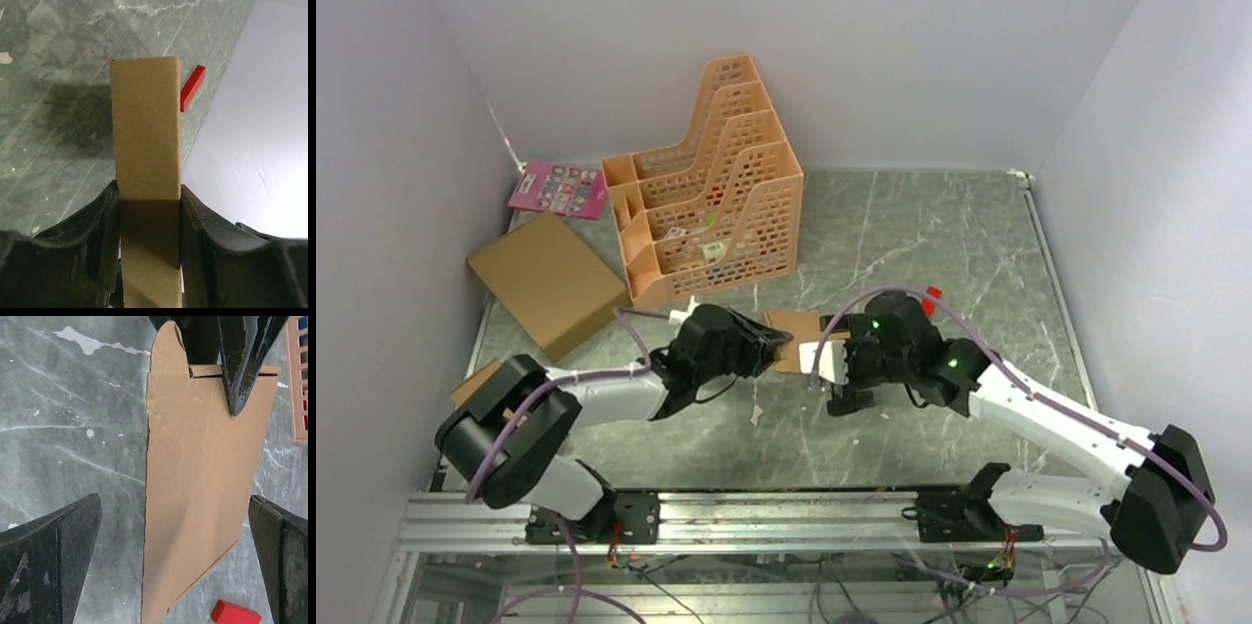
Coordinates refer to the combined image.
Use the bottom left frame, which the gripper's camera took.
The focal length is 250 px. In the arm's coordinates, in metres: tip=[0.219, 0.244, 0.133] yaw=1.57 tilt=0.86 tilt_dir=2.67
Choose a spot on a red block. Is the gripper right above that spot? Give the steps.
Red block: pixel (234, 612)
Going straight down, the gripper lands at: (173, 493)
Offset right in the image ≈ 0.145 m
Offset up in the image ≈ -0.208 m
Image right, in the arm's axes = (cos(yaw), sin(yaw)) = (cos(1.57), sin(1.57)) = (0.001, 1.000)
Image up, in the arm's axes = (-sin(yaw), cos(yaw)) = (-1.000, 0.001)
Move = offset right × image right + offset up × image up = 0.145 × (0.001, 1.000) + (-0.208) × (-1.000, 0.001) = (0.208, 0.145) m
New position = tip + move = (0.219, 0.244) + (0.208, 0.145) = (0.427, 0.389) m
Distance to move = √(0.208² + 0.145²) = 0.254 m
Lined up (within 0.02 m)? 0.254 ≥ 0.02, so no
